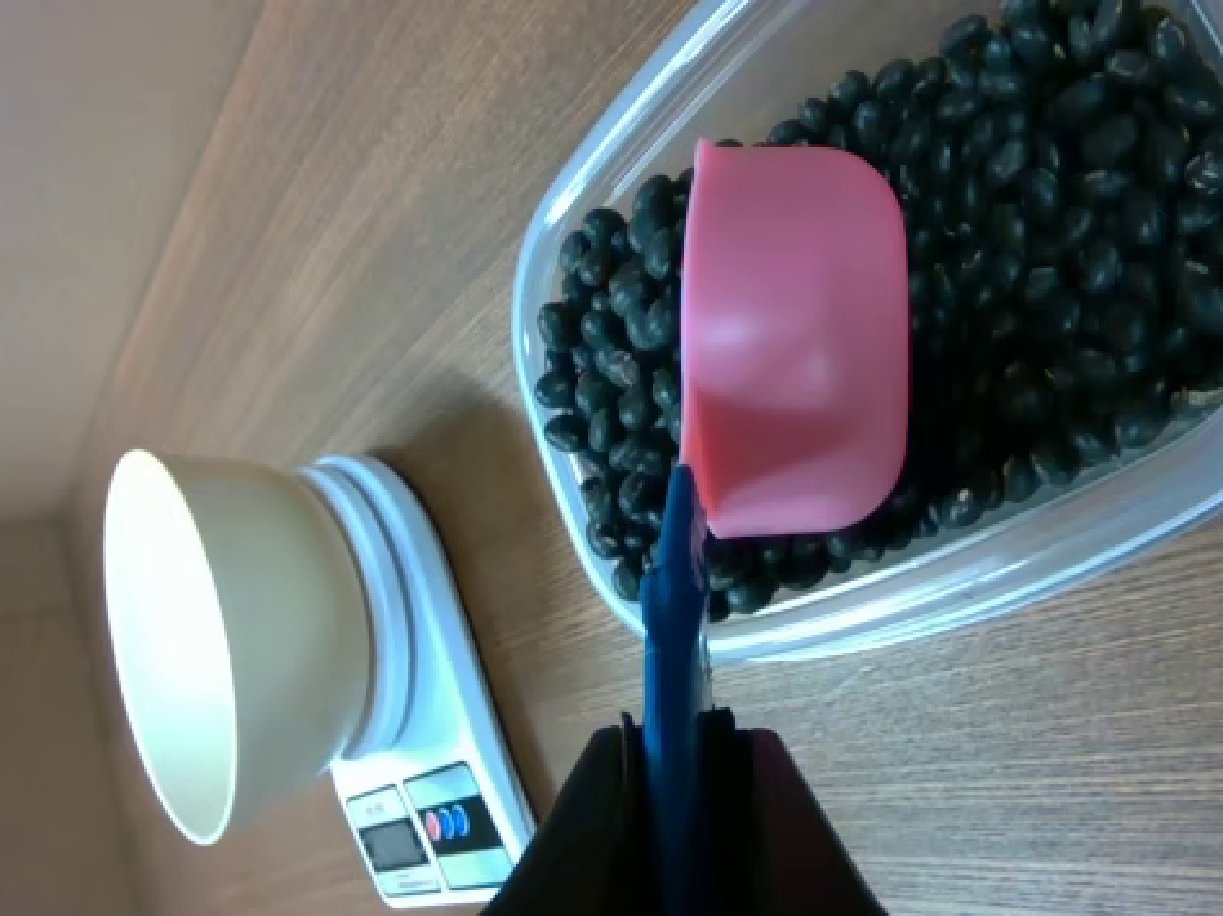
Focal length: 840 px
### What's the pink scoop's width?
4 cm

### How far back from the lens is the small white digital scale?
37 cm

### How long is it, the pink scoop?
6 cm

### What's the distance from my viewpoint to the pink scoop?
13 cm

